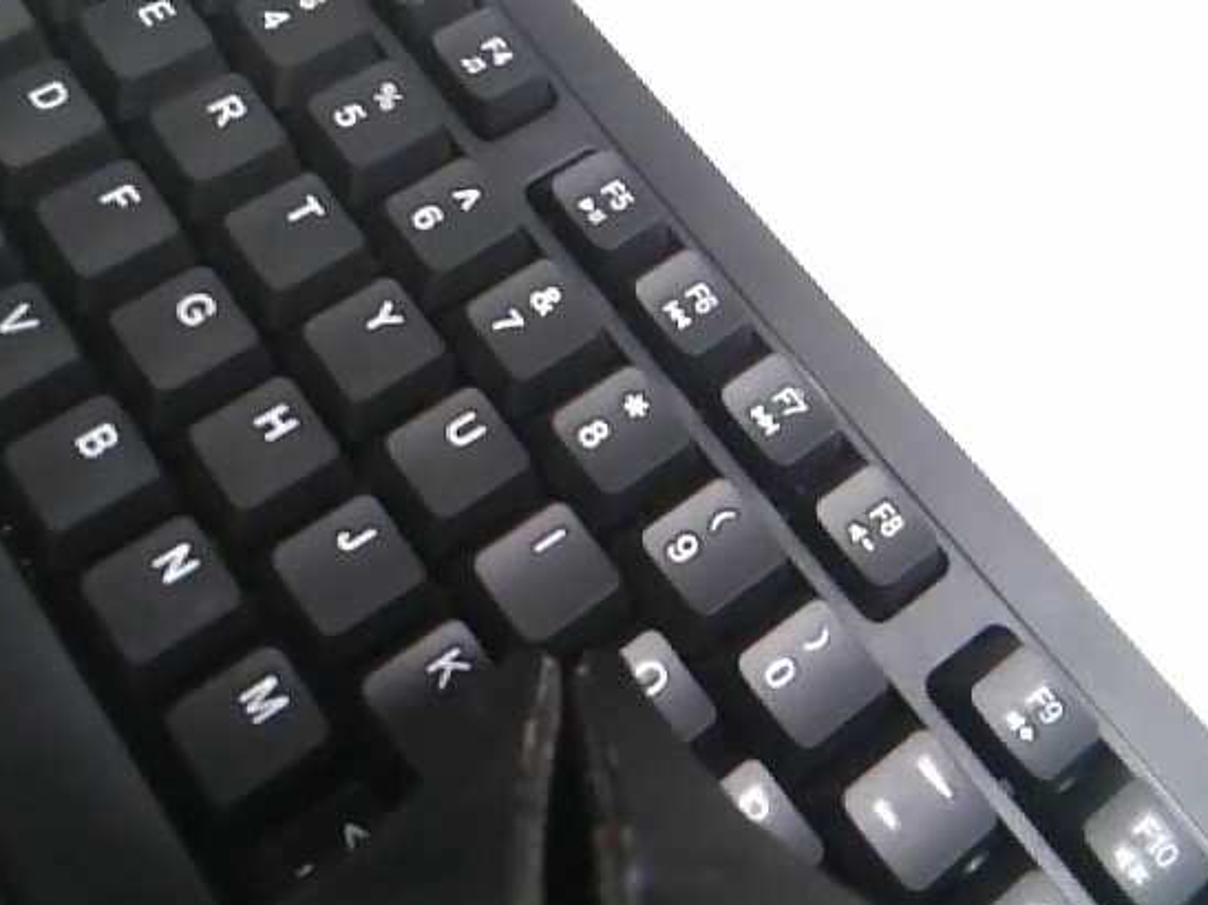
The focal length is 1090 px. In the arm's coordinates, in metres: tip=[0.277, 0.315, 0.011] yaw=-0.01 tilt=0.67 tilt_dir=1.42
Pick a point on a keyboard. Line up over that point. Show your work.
Keyboard: at (319, 354)
Going straight down, the gripper lands at: (553, 791)
Gap right in the picture ~ -0.032 m
Gap up in the picture ~ 0.054 m
Picture right, in the arm's axes = (cos(yaw), sin(yaw)) = (cos(-0.01), sin(-0.01)) = (1.000, -0.010)
Picture up, in the arm's axes = (-sin(yaw), cos(yaw)) = (0.010, 1.000)
Move = gap right * picture right + gap up * picture up = -0.032 * (1.000, -0.010) + 0.054 * (0.010, 1.000) = (-0.031, 0.054) m
Target = tip + move = (0.277, 0.315) + (-0.031, 0.054) = (0.246, 0.369) m
Distance to move = sqrt((-0.031)**2 + 0.054**2) = 0.062 m
Lined up before the move (within 0.02 m)? 0.062 >= 0.02, so no
